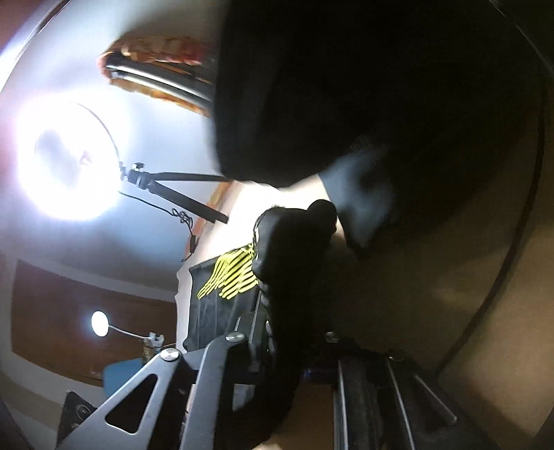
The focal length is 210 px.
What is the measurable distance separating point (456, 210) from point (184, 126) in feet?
1.337

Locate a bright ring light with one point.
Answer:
(69, 163)

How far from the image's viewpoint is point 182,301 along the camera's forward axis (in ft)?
1.839

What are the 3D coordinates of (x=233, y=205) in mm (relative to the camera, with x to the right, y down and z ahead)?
(-76, -60, 356)

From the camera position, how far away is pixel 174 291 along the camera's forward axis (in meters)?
1.702

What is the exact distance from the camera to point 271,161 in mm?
79

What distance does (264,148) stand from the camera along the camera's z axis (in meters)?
0.073

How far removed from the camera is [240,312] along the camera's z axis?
0.234 metres

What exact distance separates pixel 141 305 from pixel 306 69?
1.900 m

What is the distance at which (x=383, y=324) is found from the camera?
0.352 feet

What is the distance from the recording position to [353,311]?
12.8 cm

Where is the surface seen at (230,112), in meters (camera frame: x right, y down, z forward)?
(-0.016, -0.042, 0.060)

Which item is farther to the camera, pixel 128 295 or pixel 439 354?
pixel 128 295

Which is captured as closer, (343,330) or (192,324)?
(343,330)

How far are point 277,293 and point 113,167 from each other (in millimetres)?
403

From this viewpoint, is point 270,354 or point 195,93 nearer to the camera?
point 270,354

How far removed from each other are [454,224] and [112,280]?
200.7 centimetres

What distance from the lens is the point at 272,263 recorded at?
0.067 m
